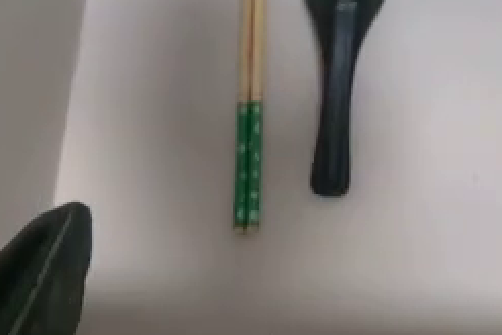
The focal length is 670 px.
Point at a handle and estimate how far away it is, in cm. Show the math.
Position in the image: (329, 174)
Endpoints: (329, 195), (338, 3)
Span in the image = sqrt((338 - 329)^2 + (195 - 3)^2) = 192 px
True span: about 11.2 cm
Distance = focal length * true span / span in the image = 670 * 11.2 / 192 = 39.1 cm
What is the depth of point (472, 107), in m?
0.392
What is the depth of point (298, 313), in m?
0.374
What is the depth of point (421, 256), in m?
0.378
